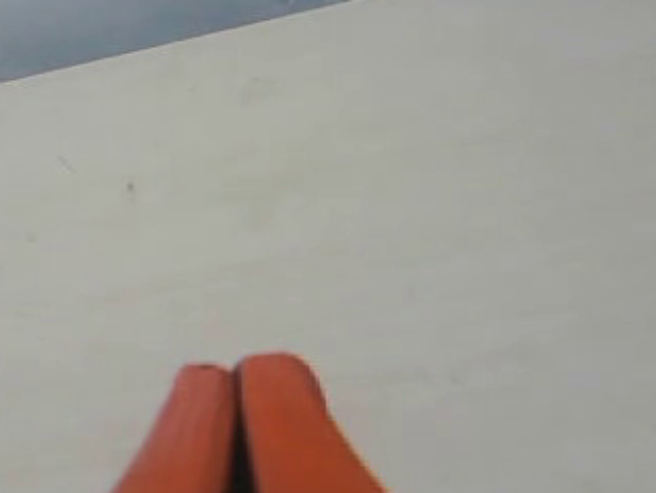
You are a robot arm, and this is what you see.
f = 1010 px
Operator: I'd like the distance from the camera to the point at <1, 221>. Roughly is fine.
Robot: Around 21 inches
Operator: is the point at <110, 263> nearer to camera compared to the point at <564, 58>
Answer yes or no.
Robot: Yes
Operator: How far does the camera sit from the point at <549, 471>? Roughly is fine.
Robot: Around 14 inches
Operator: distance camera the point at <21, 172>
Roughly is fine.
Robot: Around 22 inches
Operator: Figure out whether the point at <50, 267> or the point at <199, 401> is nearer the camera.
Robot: The point at <199, 401>
